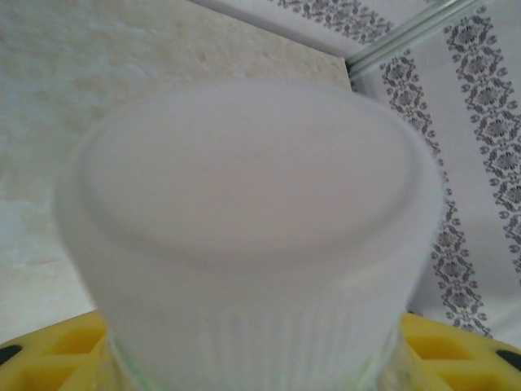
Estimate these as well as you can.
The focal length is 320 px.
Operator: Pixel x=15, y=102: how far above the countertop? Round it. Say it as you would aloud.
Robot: Zero centimetres.
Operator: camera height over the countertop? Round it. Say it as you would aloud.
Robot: Thirty-two centimetres.
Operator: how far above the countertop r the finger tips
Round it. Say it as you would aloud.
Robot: Twenty-four centimetres.
